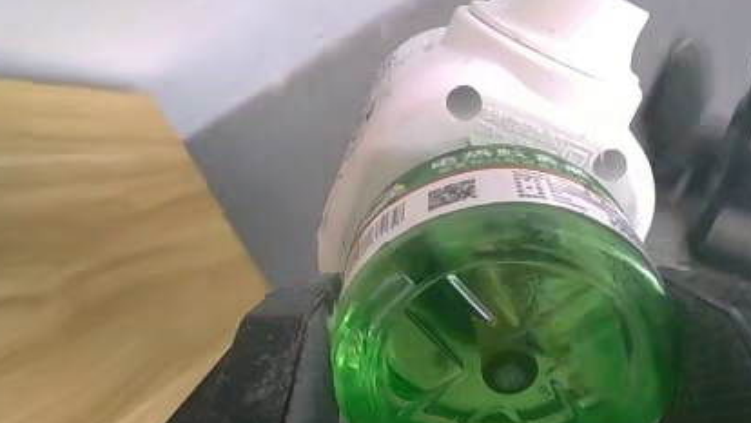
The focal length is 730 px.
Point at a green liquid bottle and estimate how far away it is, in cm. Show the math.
Pixel: (505, 333)
Edges: (332, 323), (673, 323)
Apparent size = 673 - 332 = 341 px
Actual size ~ 4.1 cm
Depth = focal length * actual size / apparent size = 730 * 4.1 / 341 = 8.8 cm
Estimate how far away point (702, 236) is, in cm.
20.9
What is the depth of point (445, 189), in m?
0.091
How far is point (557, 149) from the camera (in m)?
0.112
